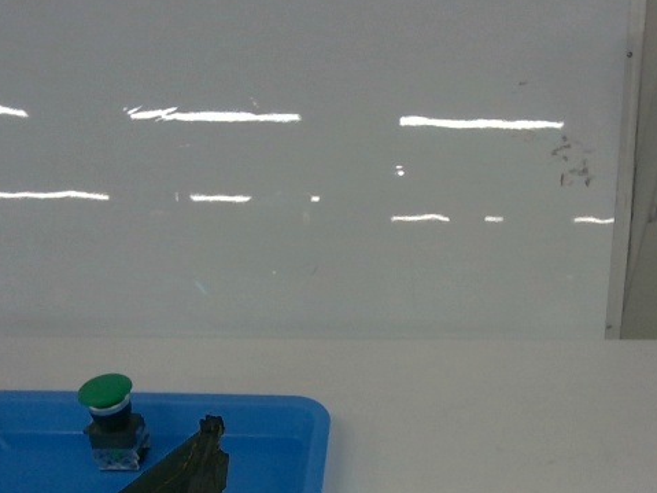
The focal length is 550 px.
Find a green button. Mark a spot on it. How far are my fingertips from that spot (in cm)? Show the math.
Where the fingertips would meet: pixel (449, 451), depth ≈ 10.1 cm
Green button: pixel (107, 396), depth ≈ 41.2 cm
Ahead = object depth − fingertip depth = 41.2 − 10.1 = 31.1 cm
Right of the fingertips ≈ -22.9 cm
Down from the fingertips ≈ 2.9 cm
Distance = √(ahead² + right² + down²) = √(31.1² + (-22.9)² + 2.9²) = 38.7 cm
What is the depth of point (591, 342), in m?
0.658
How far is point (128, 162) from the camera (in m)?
0.608
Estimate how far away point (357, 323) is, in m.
0.662
